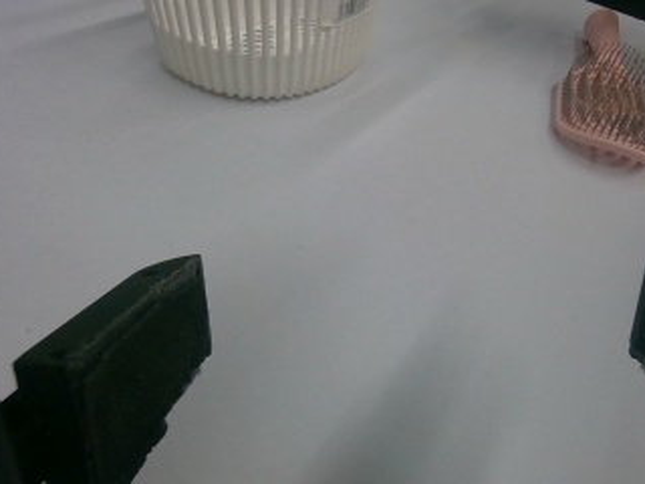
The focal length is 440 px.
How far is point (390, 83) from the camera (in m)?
0.313
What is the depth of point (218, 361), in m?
0.163
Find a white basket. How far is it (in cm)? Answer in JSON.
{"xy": [261, 49], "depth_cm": 24.3}
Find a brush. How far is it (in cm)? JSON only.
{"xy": [611, 117], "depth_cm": 30.0}
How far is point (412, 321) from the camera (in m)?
0.189
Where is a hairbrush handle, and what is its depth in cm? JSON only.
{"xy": [601, 33], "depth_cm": 40.0}
